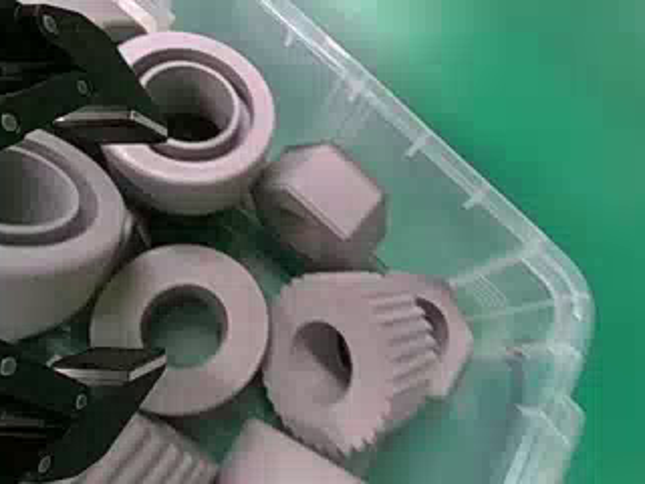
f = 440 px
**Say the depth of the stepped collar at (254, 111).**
25.8 cm

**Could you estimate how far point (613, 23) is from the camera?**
59.2 cm

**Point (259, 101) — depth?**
26.0 cm

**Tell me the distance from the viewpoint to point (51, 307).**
20.9 cm

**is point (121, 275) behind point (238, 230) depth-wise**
no

